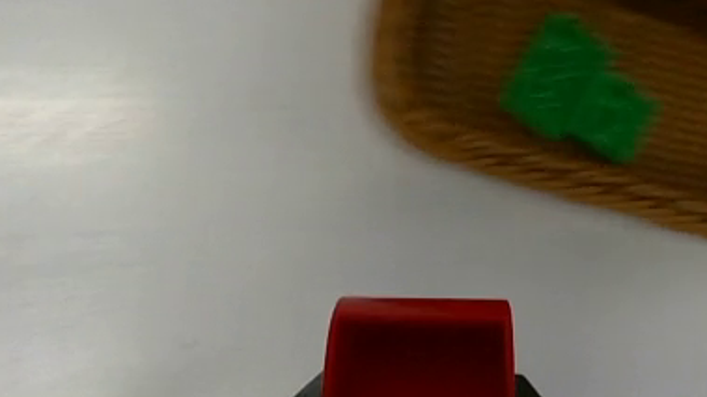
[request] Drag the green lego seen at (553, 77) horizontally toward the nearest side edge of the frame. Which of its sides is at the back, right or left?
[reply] Left.
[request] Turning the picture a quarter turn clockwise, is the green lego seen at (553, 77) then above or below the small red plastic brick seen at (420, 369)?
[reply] Below.
